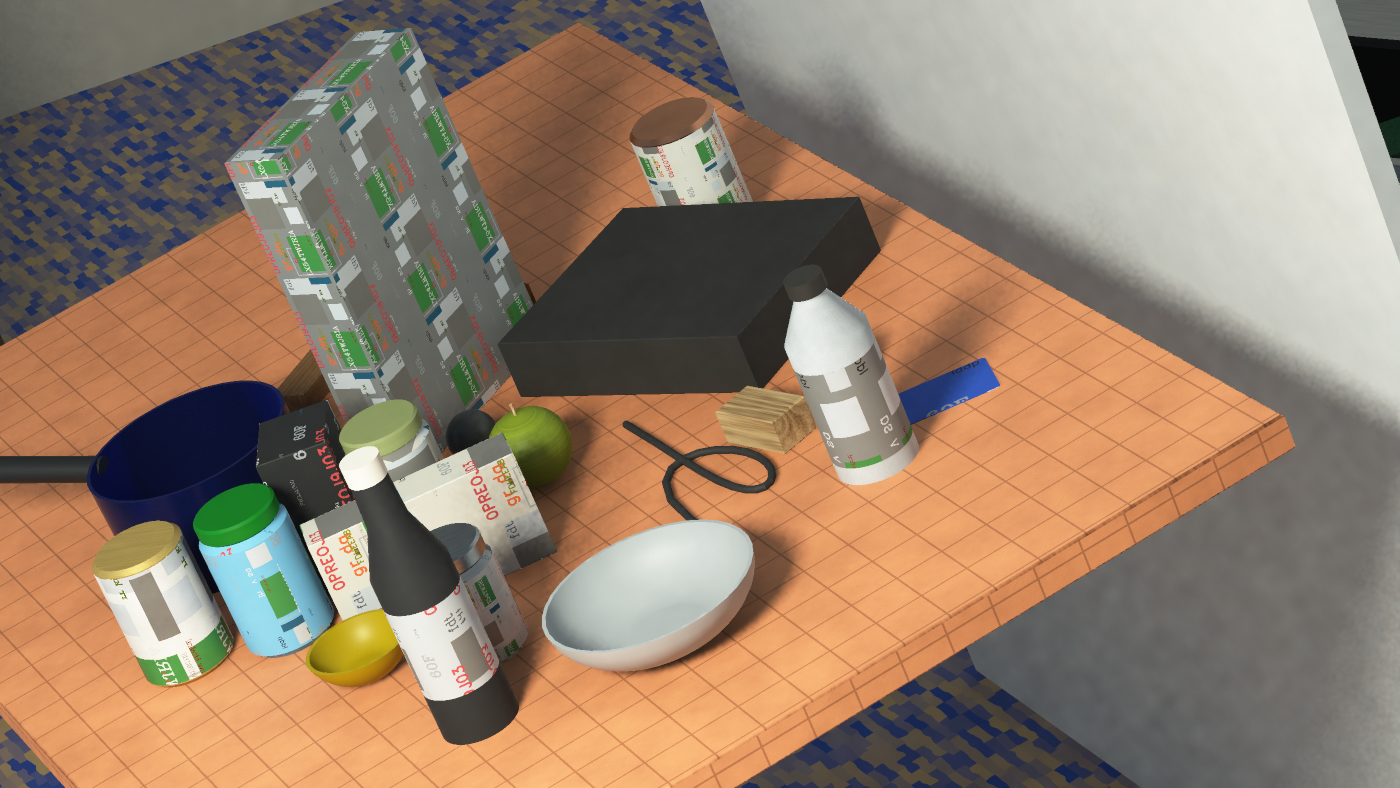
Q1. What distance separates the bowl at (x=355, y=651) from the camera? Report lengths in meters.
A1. about 3.89 m

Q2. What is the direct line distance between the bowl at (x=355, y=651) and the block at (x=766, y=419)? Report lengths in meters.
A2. about 0.36 m

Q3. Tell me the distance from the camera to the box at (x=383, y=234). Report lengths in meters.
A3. about 4.09 m

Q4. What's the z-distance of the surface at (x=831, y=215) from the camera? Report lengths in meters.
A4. about 4.13 m

